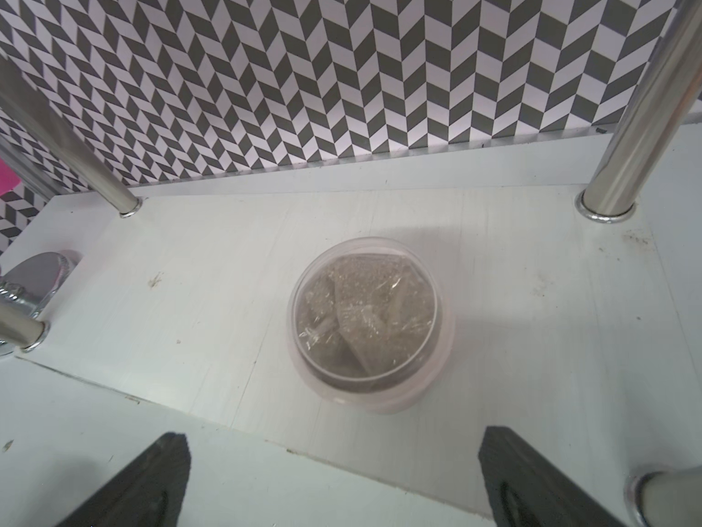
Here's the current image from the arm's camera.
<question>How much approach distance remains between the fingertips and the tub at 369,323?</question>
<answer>Around 5.0 cm forward.</answer>
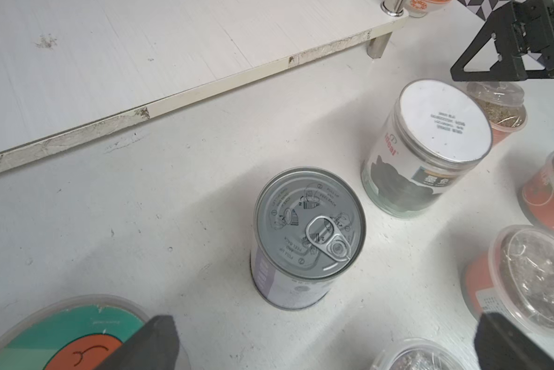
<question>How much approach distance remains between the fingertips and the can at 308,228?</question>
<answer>Around 9.5 cm forward.</answer>
